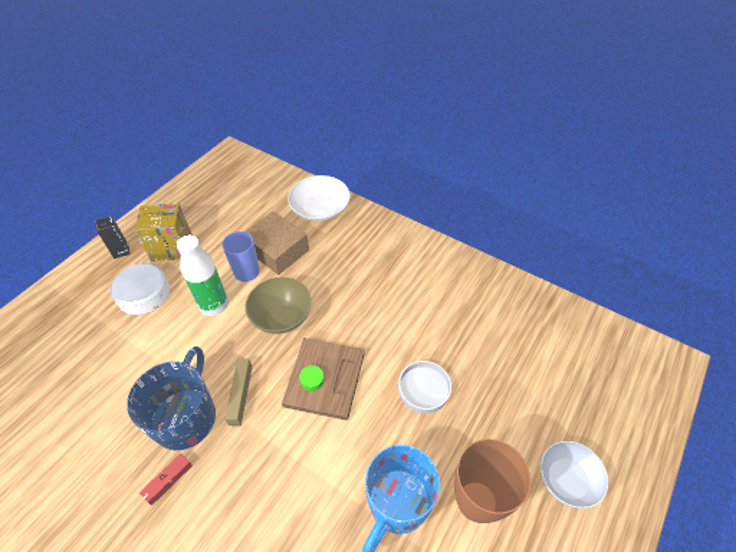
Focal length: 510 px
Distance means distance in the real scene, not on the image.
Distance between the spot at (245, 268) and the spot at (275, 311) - 87 mm
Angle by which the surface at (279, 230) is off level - 0 deg
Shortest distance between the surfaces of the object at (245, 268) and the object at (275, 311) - 45 mm
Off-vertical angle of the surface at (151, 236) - 2 deg
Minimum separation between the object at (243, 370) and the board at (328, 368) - 54 mm
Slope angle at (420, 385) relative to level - 0 deg
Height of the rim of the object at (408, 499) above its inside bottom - 80 mm
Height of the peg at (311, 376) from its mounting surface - 13 mm
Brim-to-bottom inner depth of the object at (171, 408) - 77 mm
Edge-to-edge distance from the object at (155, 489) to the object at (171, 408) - 9 mm
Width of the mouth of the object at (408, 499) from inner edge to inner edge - 81 mm
